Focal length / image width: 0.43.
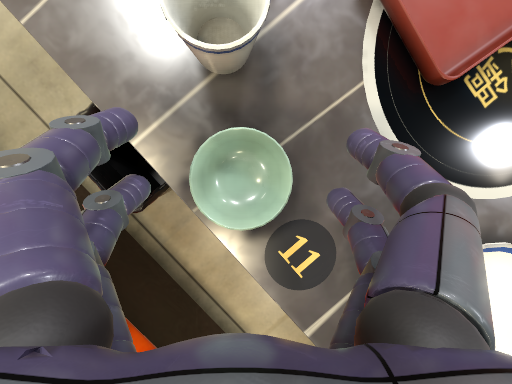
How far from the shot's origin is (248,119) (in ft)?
0.697

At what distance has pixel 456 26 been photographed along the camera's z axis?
21.6 centimetres

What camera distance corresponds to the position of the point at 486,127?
22.9cm

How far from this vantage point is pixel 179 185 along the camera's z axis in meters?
0.213

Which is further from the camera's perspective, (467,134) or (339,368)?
(467,134)

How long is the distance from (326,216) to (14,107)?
4.060ft

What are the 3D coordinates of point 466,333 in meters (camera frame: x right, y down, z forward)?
(0.037, 0.025, 0.040)

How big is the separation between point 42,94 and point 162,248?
749mm

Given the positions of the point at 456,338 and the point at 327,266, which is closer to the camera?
the point at 456,338

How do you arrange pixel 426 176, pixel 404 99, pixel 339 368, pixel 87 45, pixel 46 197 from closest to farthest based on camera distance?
pixel 339 368 < pixel 46 197 < pixel 426 176 < pixel 87 45 < pixel 404 99

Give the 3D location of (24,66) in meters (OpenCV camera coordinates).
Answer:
(-0.875, -0.474, 0.870)

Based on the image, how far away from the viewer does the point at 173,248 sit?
3.178 feet

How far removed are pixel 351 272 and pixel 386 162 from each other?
0.522 ft

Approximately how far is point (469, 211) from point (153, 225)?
101.9cm

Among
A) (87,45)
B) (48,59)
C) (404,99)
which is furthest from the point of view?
(48,59)

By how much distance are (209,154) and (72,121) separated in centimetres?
10.0

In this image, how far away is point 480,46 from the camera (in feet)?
0.719

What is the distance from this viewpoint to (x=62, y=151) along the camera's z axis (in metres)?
0.085

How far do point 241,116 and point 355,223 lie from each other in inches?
5.36

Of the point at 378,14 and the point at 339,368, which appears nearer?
the point at 339,368

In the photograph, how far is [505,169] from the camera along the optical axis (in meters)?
0.235

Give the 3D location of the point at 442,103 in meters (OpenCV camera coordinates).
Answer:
(0.181, -0.086, 0.224)

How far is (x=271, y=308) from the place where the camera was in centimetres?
102.2
